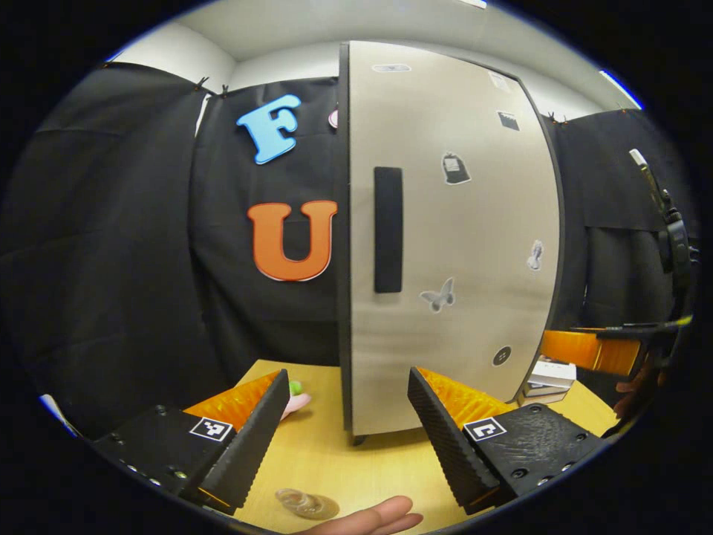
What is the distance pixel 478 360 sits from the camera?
11.54 inches

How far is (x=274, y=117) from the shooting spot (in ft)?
2.274

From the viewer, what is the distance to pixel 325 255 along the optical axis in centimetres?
74.0

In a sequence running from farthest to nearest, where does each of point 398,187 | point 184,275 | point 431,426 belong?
point 184,275 > point 398,187 > point 431,426

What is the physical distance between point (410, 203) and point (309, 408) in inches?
24.01

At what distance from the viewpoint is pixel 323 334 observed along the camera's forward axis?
0.767m

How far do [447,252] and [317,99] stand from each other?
34.62 inches

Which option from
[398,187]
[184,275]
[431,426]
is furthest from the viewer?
[184,275]

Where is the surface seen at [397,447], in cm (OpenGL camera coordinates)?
(9.2, -45.5, -37.8)

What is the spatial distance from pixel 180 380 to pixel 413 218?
0.948 meters

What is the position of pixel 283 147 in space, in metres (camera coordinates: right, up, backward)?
(-0.258, 0.483, -0.714)

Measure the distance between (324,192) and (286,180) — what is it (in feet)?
0.468

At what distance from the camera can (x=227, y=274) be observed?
735 mm

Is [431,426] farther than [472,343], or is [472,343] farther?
[472,343]

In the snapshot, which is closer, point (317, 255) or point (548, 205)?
point (548, 205)

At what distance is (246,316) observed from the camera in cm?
75.9

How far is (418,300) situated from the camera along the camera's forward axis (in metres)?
0.262

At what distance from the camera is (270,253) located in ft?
2.422

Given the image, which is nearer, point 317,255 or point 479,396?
point 479,396

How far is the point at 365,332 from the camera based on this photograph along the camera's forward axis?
0.261 metres

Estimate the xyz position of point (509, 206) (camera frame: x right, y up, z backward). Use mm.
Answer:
(204, 92, -259)

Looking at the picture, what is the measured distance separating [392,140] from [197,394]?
41.82 inches

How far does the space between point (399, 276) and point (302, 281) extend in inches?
21.36
